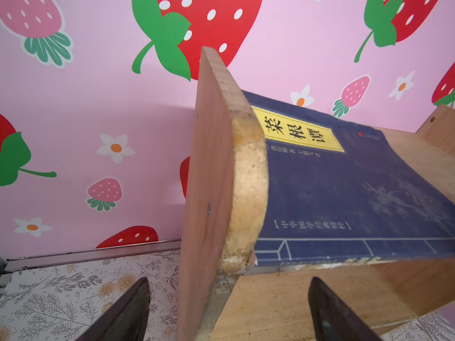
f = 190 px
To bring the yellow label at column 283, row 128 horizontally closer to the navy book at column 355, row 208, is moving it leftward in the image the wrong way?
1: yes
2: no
1
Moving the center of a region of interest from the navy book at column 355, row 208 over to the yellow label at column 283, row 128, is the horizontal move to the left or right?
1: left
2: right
1
